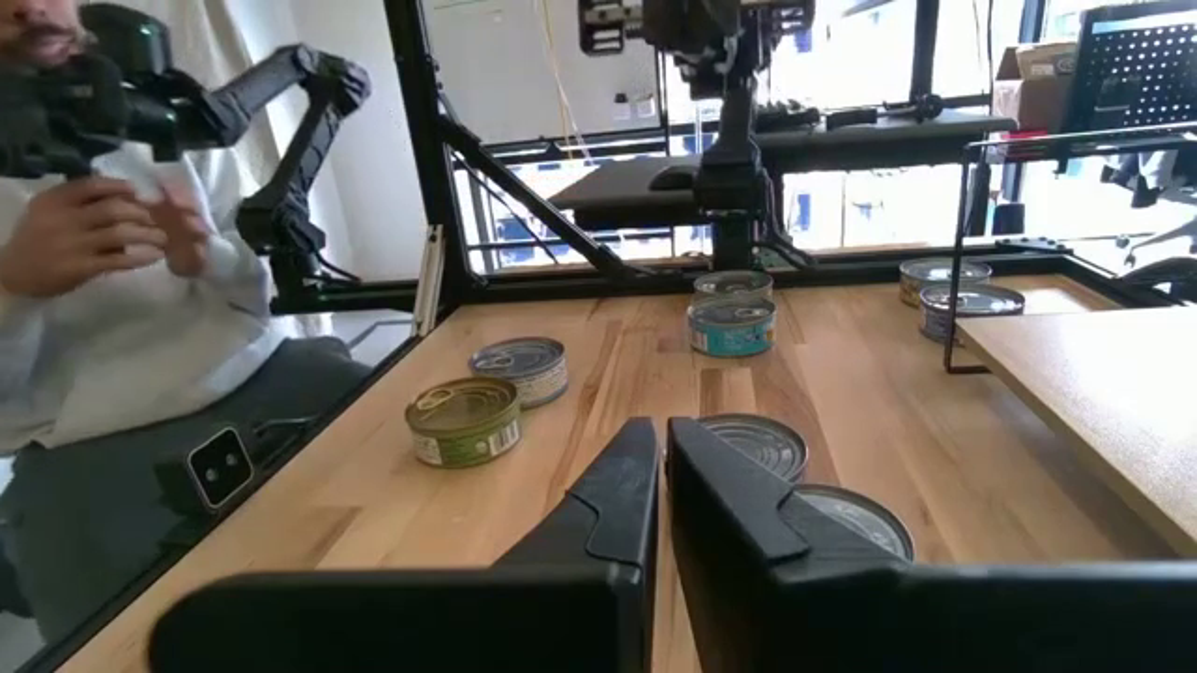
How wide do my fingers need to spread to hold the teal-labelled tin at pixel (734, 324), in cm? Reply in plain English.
The true width of the teal-labelled tin at pixel (734, 324) is 7.6 cm.
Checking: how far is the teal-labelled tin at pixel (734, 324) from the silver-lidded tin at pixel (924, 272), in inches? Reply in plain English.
The direct distance between the teal-labelled tin at pixel (734, 324) and the silver-lidded tin at pixel (924, 272) works out to 9.3 in.
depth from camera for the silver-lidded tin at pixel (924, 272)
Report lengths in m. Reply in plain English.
In this image, the depth of the silver-lidded tin at pixel (924, 272) is roughly 0.637 m.
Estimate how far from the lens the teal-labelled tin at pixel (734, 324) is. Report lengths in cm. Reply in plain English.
The distance from the camera to the teal-labelled tin at pixel (734, 324) is 56.0 cm.
